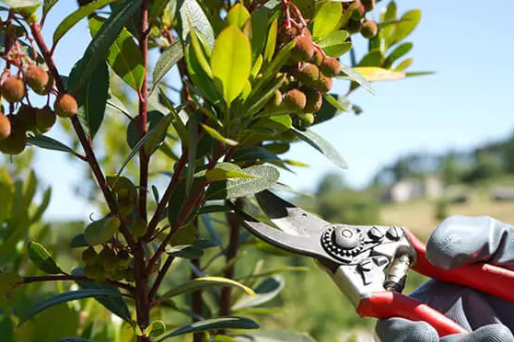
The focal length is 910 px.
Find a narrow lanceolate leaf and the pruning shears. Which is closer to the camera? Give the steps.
Narrow lanceolate leaf: at (68, 299), depth ≈ 44.9 cm
Pruning shears: at (391, 265), depth ≈ 54.5 cm
Comparison: 44.9 < 54.5
Closer to the camera: narrow lanceolate leaf
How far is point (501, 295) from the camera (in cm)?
55.6
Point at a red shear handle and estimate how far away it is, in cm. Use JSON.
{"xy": [446, 328], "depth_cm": 52.3}
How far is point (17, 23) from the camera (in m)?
0.412
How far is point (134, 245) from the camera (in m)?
0.453
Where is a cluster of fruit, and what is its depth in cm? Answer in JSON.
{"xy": [6, 92], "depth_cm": 40.3}
